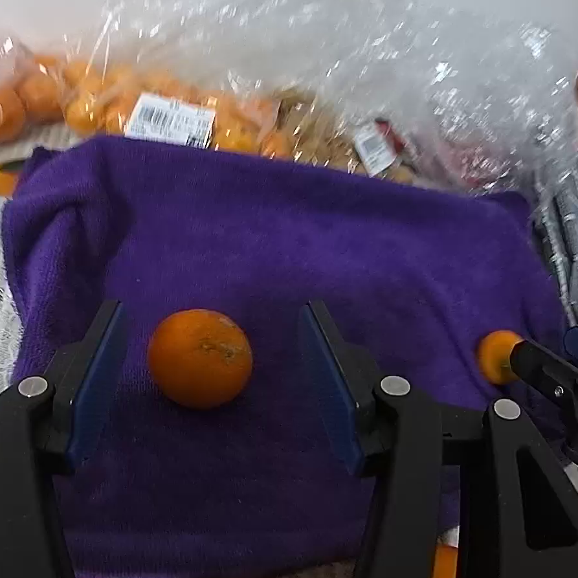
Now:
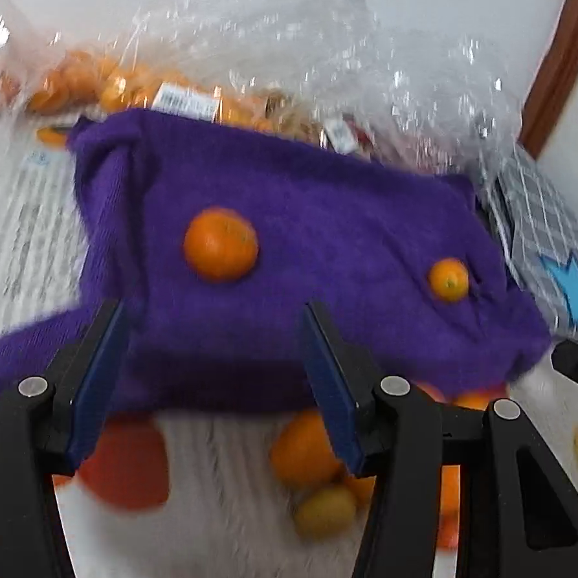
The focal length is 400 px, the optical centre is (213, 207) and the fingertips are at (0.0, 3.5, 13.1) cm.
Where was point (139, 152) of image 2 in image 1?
[94, 210]
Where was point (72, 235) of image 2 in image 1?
[10, 331]
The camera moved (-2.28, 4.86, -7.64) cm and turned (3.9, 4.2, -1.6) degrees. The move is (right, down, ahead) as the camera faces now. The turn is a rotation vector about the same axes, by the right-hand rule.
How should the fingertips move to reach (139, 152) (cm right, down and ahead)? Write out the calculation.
Same point in image 1: (94, 210)
Lens distortion: small
Without the rotation = (94, 210) rotated by (-3.9, -4.2, 1.6) degrees = (61, 234)
Shift in y = 234 - 152 = 82 px
Pixels from centre = 234 - 207 = 27 px
Depth = (focal length × move down - pixels from centre × move ahead) / shift = (400 × 4.86 - 27 × (-7.64)) / 82 = (1944 - (-206.28)) / 82 = 2150.28 / 82 = 26.2 cm
Right of the camera ≈ -5.0 cm
Down from the camera ≈ -3.7 cm
Offset = (right, down, depth) - fingertips = (-5.0, -3.7, 26.2) - (0.0, 3.5, 13.1) = (-5.0, -7.2, 13.1) cm
If I closed now, would that point be between the fingertips? no
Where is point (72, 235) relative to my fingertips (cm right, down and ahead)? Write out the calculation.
Same point in image 1: (10, 331)
Lens distortion: too large to triangulate
Estimated depth ≈ 22.8 cm
Right of the camera ≈ -8.5 cm
Down from the camera ≈ 1.7 cm
Offset = (right, down, depth) - fingertips = (-8.5, 1.7, 22.8) - (0.0, 3.5, 13.1) = (-8.5, -1.8, 9.7) cm
If I closed now, would that point be between the fingertips? no
